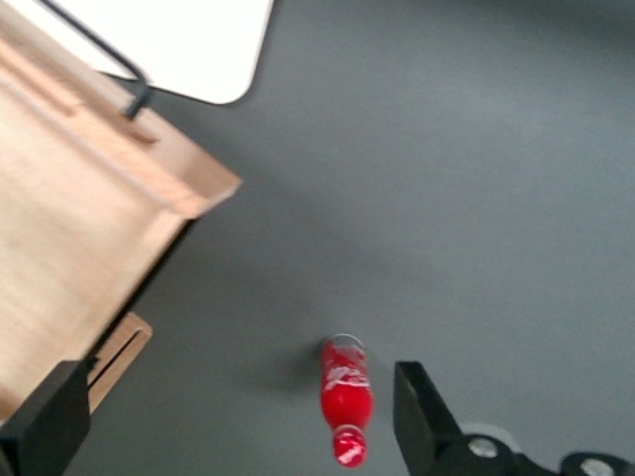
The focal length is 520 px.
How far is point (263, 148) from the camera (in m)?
0.596
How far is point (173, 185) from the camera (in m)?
0.299
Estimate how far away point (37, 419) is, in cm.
11.1
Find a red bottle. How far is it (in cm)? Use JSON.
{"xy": [344, 399], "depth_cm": 49.8}
